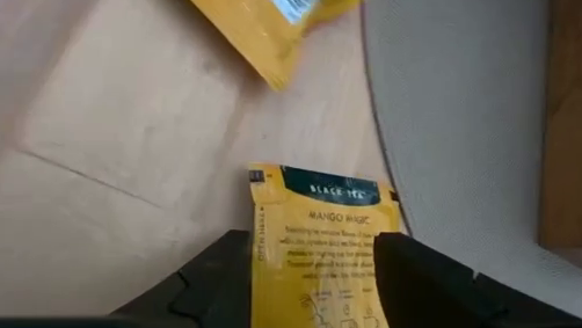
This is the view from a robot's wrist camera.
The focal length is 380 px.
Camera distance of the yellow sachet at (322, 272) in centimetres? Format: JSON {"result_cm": 9.8}
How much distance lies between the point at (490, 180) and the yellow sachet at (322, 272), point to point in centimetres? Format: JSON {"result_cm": 10.2}
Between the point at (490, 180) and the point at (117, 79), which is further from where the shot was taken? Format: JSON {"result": "point at (490, 180)"}
